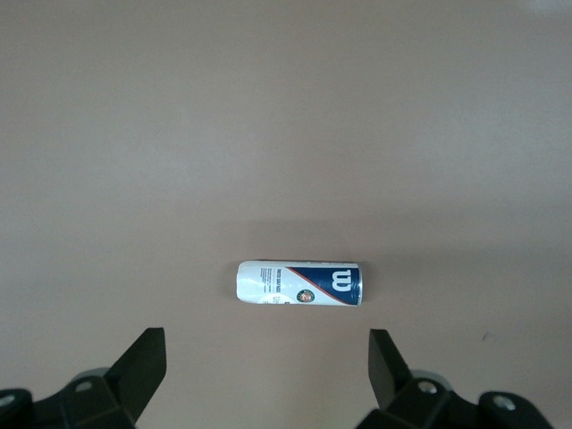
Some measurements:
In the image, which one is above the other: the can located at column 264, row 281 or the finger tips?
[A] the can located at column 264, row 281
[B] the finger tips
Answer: A
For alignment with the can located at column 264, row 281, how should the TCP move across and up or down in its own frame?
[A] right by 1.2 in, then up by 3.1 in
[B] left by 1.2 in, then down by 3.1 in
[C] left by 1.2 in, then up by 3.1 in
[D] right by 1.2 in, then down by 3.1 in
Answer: B
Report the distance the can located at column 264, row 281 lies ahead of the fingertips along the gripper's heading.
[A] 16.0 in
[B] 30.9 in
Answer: A
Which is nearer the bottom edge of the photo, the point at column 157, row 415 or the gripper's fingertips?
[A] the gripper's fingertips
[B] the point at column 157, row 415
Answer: B
